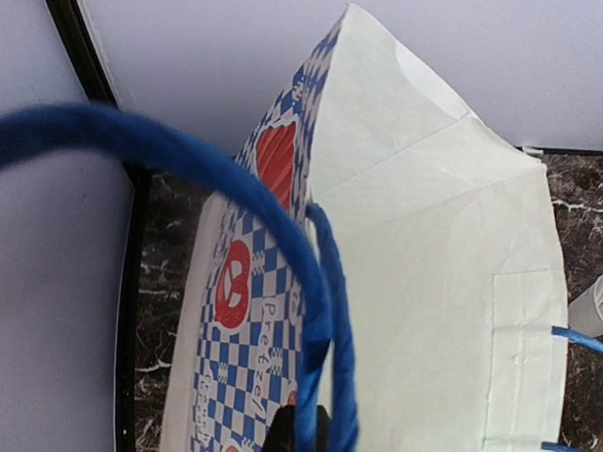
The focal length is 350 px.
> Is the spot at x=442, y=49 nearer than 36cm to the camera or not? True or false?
false
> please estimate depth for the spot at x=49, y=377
29.8cm
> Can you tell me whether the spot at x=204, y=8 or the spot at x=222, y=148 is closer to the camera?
the spot at x=204, y=8
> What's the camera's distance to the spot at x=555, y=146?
70.1cm
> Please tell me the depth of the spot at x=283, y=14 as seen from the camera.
42.6cm
